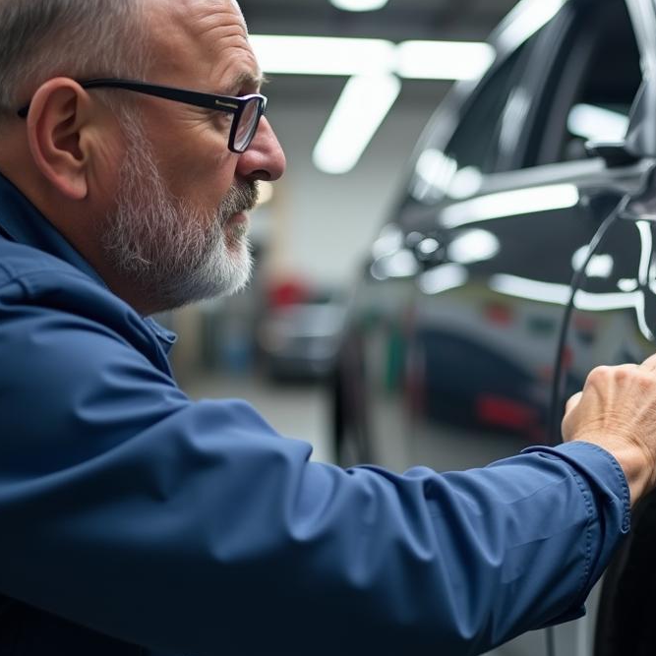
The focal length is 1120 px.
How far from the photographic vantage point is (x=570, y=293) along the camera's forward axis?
148 centimetres

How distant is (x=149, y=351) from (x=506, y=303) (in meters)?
0.84

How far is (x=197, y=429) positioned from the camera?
2.91 feet

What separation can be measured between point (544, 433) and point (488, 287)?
1.43ft

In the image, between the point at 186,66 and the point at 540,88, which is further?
the point at 540,88

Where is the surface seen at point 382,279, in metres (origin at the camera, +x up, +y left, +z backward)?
(0.12, -0.14, -2.88)

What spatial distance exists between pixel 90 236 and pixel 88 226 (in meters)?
0.01

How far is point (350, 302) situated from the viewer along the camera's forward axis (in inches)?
131

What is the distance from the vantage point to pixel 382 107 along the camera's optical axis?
44.6ft

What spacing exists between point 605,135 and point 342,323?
149cm

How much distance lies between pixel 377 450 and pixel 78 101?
1.85 m

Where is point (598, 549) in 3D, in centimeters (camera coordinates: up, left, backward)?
(-20, -24, -101)

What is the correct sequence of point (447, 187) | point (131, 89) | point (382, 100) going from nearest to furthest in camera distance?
1. point (131, 89)
2. point (447, 187)
3. point (382, 100)

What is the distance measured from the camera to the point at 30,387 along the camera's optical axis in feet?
2.81

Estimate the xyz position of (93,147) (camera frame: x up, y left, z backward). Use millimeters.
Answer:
(176, 228, -1104)

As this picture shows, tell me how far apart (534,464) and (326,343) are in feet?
36.6

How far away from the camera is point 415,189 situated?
3086 mm

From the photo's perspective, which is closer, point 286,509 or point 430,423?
point 286,509

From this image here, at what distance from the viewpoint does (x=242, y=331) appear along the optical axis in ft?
50.3

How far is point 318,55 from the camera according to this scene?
10.9m

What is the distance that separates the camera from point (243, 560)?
0.86 meters

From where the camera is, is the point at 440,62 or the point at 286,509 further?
the point at 440,62

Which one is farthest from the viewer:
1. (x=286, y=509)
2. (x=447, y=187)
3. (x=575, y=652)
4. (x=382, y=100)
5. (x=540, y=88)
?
(x=382, y=100)
